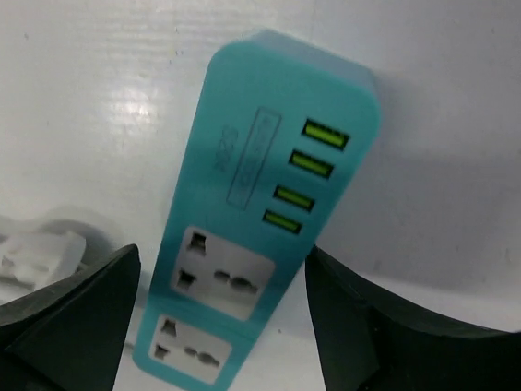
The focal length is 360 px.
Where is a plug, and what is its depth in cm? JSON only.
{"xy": [38, 259], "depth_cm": 16.2}
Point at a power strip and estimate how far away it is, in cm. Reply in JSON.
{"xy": [286, 124], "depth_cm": 9.9}
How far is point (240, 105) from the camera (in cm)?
10.0
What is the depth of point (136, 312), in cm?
20.4
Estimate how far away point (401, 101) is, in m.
0.116
